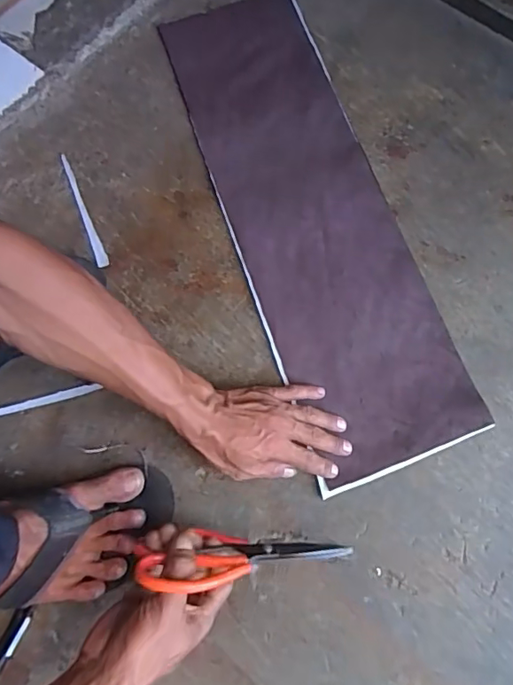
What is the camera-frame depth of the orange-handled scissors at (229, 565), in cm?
48.1
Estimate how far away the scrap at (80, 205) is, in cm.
66.3
